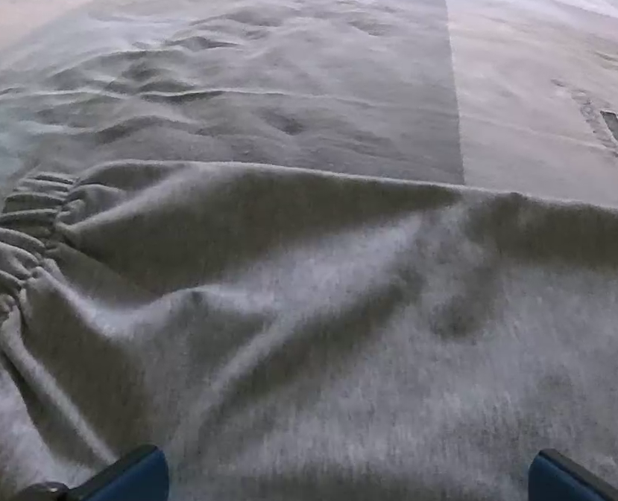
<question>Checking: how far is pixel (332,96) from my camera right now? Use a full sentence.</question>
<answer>The distance between the lens and pixel (332,96) is 35 centimeters.</answer>
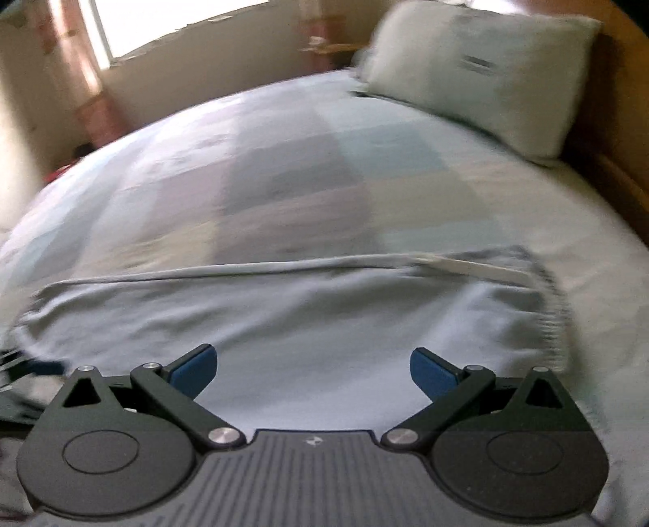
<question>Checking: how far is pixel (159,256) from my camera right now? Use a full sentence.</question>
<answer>The distance between the lens and pixel (159,256) is 47 centimeters.</answer>
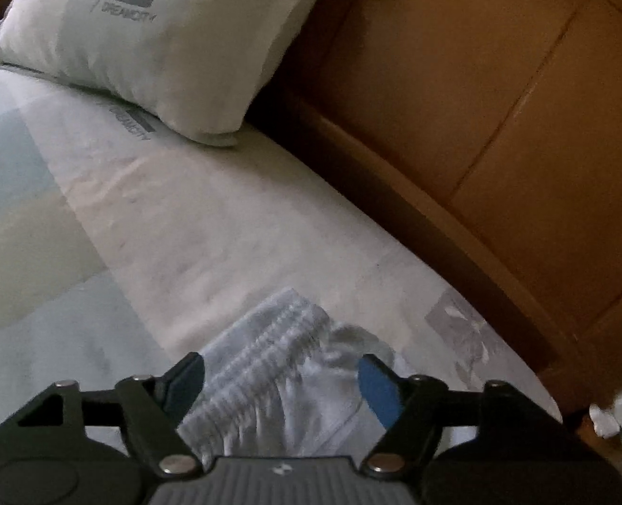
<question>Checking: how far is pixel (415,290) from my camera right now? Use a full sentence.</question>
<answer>The distance between the lens and pixel (415,290) is 41 centimeters.</answer>
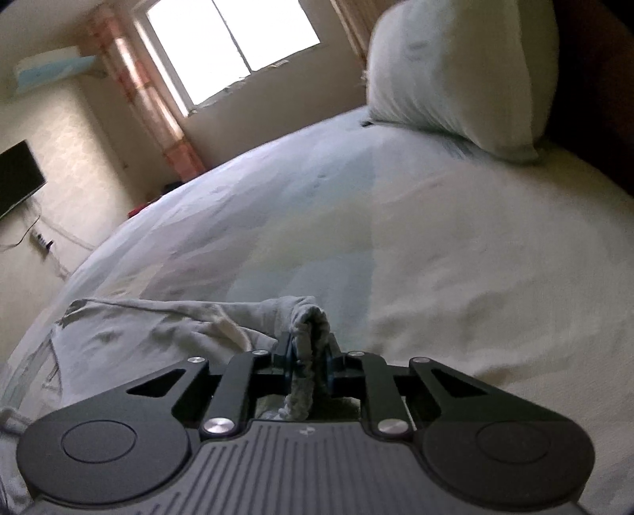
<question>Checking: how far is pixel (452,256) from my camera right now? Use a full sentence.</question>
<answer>The distance between the lens and pixel (452,256) is 22 centimeters.</answer>
